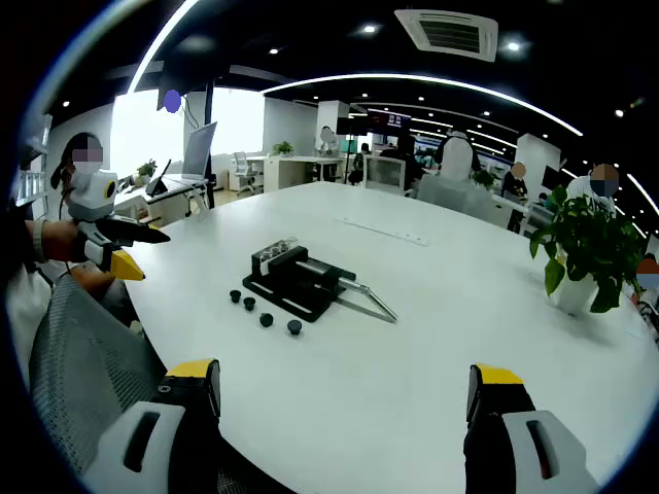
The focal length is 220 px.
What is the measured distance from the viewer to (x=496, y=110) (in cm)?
296.8

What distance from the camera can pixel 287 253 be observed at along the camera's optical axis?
355 millimetres

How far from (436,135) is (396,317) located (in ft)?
19.568

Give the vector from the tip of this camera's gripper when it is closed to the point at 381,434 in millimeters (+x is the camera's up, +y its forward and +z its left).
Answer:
(-101, 27, -36)

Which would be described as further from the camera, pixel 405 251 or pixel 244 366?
pixel 405 251

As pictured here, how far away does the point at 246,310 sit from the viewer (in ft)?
0.941

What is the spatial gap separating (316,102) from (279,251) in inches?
253.45

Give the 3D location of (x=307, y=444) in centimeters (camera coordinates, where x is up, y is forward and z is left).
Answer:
(-16.3, 14.1, 2.8)

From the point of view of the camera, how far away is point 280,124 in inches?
186.60

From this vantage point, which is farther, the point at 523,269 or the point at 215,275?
the point at 523,269

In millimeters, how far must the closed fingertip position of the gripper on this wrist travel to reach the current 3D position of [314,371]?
113

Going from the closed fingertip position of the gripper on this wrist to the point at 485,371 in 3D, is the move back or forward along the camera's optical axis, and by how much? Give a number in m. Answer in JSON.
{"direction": "back", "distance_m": 0.050}

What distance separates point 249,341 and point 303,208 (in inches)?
22.81

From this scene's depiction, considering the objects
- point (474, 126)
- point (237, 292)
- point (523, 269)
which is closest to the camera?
point (237, 292)

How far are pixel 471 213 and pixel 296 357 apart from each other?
127.5 centimetres

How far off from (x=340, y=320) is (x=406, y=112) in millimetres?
6312

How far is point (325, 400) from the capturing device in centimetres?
18.5

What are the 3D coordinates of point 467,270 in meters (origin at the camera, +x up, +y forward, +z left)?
(-0.022, 0.448, -0.303)

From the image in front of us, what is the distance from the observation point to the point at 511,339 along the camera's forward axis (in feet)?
0.835

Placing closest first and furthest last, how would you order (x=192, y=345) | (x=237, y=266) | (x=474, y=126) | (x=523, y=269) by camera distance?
1. (x=192, y=345)
2. (x=237, y=266)
3. (x=523, y=269)
4. (x=474, y=126)

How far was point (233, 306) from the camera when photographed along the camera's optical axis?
0.290 metres

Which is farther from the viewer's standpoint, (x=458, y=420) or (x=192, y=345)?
(x=192, y=345)

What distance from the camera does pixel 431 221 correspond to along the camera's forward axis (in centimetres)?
75.2

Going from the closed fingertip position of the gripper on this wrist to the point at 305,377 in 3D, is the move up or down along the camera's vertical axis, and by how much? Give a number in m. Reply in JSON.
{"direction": "down", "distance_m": 0.063}

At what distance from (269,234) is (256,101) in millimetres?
5431

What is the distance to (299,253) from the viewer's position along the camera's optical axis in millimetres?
366

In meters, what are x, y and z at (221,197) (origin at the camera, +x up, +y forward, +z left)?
(1.379, 4.088, 2.538)
